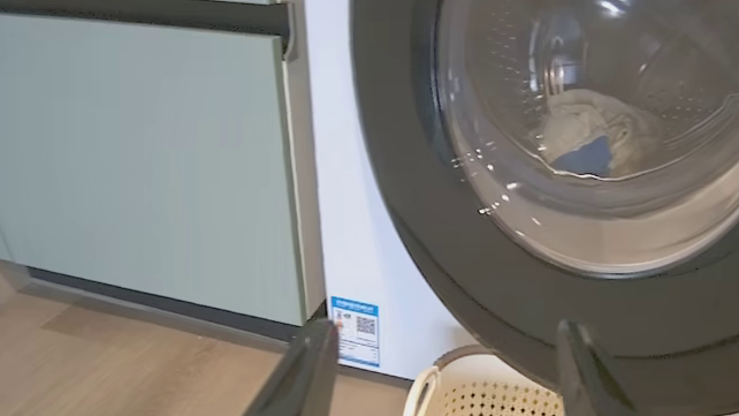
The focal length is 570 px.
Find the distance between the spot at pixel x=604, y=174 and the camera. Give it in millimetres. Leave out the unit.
539
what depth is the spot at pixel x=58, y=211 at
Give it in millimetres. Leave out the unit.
850
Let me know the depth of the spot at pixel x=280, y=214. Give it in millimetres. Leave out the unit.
699
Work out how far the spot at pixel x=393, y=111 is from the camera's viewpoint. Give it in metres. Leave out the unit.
0.554
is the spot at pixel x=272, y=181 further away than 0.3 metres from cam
Yes
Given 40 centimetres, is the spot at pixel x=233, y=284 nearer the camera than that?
No
